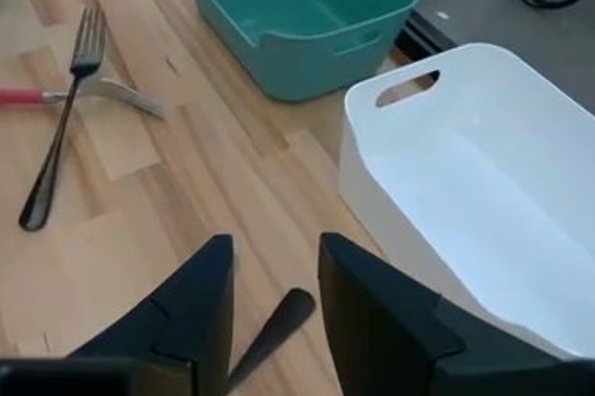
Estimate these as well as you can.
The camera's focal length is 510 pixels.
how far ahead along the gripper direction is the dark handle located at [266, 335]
6.0 inches.
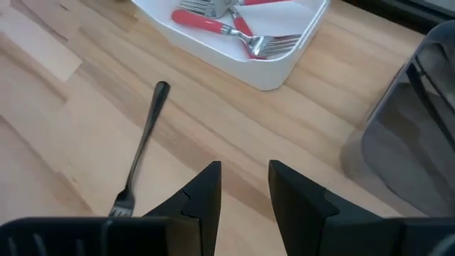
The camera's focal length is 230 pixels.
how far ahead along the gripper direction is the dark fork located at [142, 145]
6.3 inches.
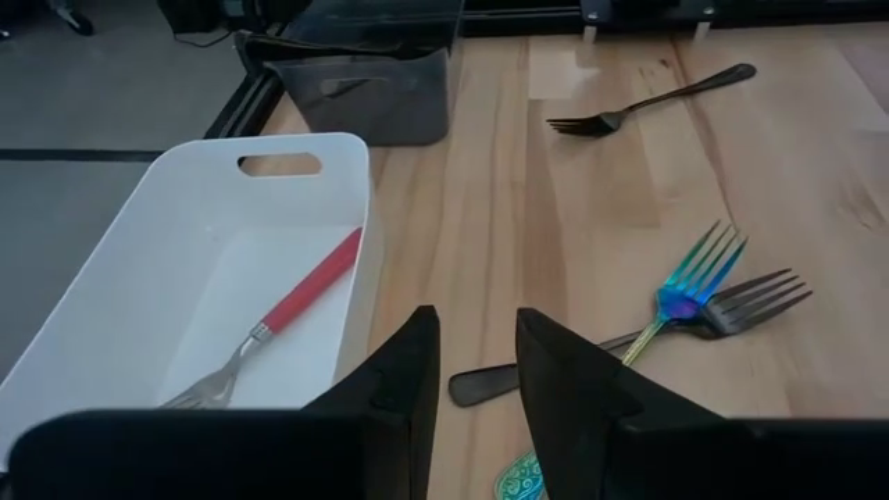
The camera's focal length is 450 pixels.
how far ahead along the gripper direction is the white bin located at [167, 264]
6.5 inches.
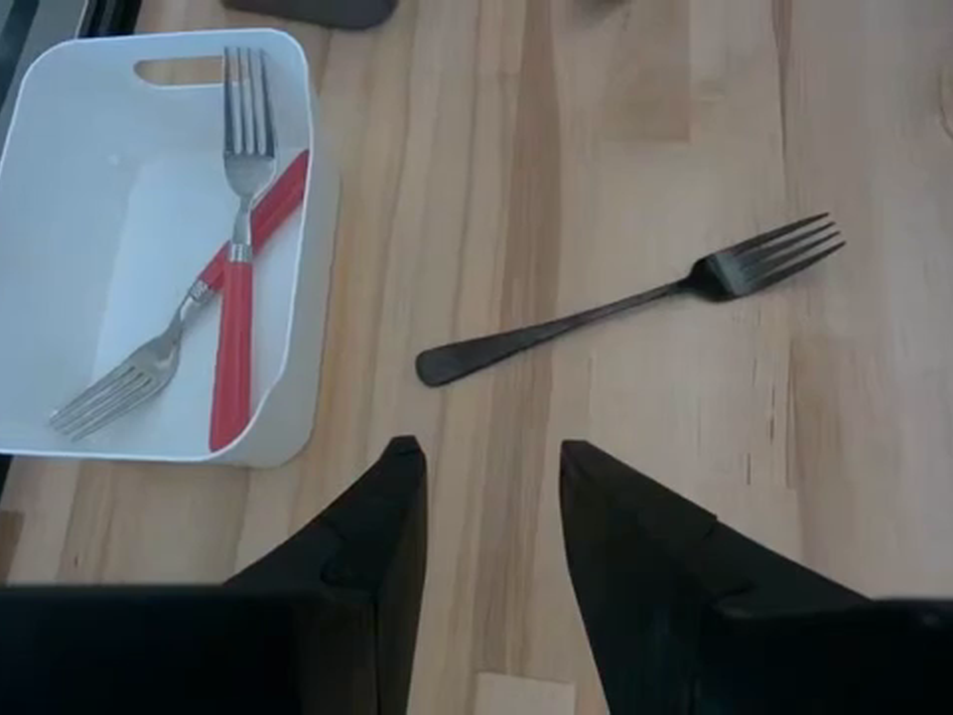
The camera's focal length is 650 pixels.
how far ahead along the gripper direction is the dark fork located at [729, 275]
8.2 inches.
